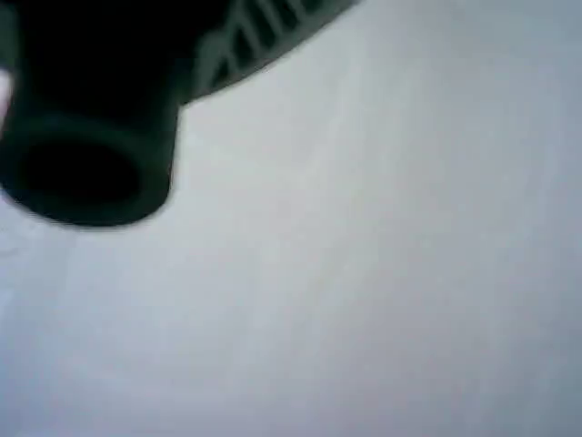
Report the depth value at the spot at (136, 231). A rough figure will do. 27 cm
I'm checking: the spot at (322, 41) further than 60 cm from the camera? no
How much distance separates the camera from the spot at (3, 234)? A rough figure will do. 27 cm
